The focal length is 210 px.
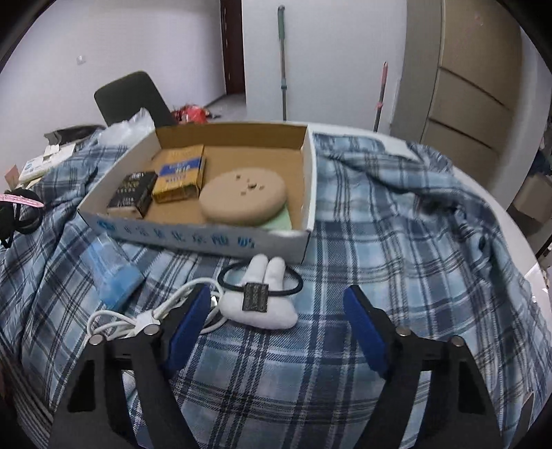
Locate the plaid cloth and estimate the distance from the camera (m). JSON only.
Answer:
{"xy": [397, 235], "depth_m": 0.172}

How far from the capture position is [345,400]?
0.311 feet

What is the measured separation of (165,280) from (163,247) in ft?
0.122

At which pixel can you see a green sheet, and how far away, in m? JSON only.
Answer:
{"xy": [279, 221], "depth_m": 0.179}

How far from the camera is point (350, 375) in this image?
107 millimetres

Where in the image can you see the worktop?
(538, 273)

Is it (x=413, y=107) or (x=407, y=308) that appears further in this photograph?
(x=413, y=107)

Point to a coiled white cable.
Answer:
(138, 321)

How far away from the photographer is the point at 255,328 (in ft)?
0.433

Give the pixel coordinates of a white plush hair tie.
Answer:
(262, 297)

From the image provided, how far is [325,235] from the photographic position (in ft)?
0.615

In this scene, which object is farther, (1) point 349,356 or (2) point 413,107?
(2) point 413,107

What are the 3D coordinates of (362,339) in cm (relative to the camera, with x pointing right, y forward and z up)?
(3.9, 8.0, -4.8)

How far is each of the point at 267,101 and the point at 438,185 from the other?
1272 millimetres

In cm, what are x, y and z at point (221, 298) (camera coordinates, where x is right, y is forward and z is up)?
(-3.3, 12.6, -4.2)

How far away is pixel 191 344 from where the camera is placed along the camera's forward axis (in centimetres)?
7.9

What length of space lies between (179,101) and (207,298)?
9.901 feet

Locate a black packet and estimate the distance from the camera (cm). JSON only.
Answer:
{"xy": [133, 193], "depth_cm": 19.5}

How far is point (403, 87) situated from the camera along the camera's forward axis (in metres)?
0.840

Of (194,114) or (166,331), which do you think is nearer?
(166,331)

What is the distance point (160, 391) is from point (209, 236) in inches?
4.60

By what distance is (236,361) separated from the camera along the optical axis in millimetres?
115

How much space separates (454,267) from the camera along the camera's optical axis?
0.494ft
